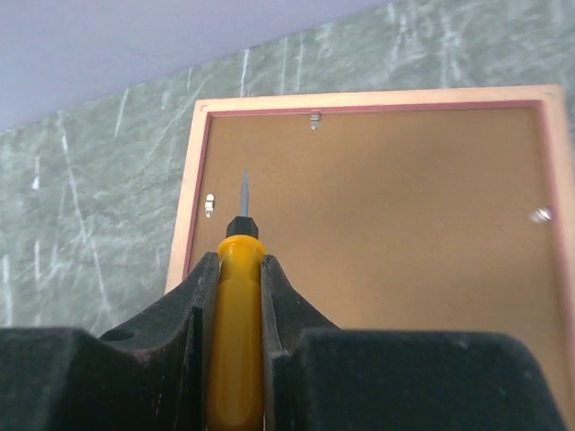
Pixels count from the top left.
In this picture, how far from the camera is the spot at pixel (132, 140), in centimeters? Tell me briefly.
The distance between the lens and the spot at pixel (132, 140) is 43 cm.
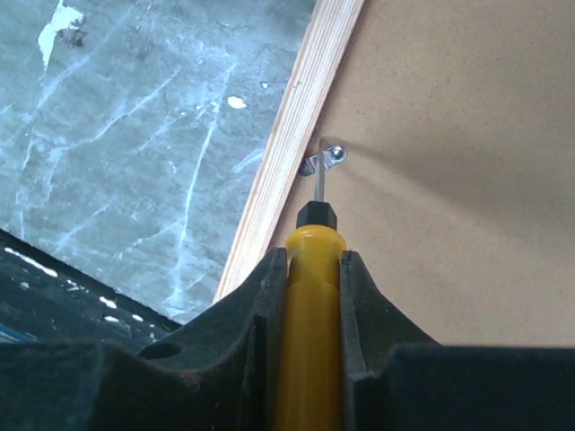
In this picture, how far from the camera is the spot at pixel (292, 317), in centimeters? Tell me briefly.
The distance between the lens and the spot at pixel (292, 317) is 11 cm.
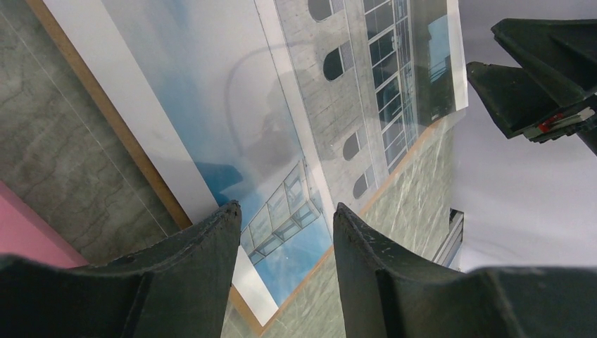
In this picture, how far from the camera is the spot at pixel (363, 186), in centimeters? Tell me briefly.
The distance between the lens and the spot at pixel (363, 186) is 25 cm.
